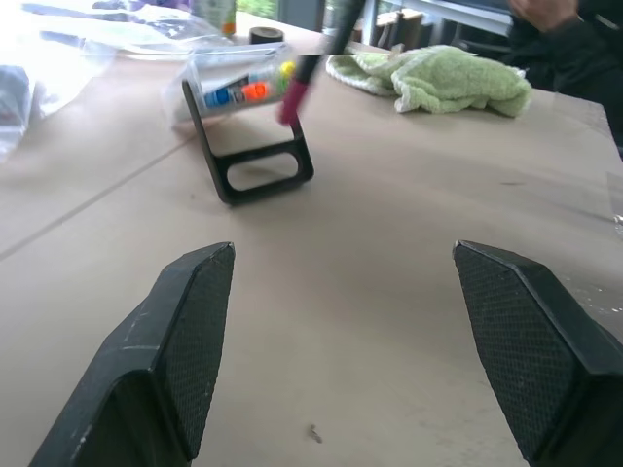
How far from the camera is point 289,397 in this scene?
0.172m

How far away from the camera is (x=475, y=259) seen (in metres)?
0.091

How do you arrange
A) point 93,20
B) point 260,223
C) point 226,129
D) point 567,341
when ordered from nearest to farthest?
point 567,341 → point 260,223 → point 226,129 → point 93,20

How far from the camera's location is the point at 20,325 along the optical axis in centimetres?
18.5

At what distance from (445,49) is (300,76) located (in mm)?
288

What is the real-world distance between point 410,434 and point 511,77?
401mm

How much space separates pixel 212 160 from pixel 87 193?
3.67 inches

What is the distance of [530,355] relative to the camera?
68 millimetres

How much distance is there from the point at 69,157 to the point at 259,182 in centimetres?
14.9

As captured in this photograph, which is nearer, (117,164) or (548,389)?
(548,389)

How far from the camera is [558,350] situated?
6.1 centimetres

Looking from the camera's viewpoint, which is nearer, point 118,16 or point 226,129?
point 226,129

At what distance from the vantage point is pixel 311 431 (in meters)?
0.161

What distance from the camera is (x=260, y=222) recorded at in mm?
263

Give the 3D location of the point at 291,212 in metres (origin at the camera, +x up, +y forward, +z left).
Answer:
(0.016, 0.273, 0.014)

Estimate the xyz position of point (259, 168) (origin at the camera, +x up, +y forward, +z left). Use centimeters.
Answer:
(5.2, 30.1, 4.0)

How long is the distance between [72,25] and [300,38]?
0.977 ft

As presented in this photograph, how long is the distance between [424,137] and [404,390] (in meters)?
0.273

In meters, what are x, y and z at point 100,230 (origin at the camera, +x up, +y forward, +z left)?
(0.004, 0.241, 0.132)

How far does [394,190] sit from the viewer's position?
0.997 feet

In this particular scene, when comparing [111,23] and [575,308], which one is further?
[111,23]

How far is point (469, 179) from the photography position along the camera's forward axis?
0.329 m

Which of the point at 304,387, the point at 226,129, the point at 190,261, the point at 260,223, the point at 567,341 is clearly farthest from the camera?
the point at 226,129
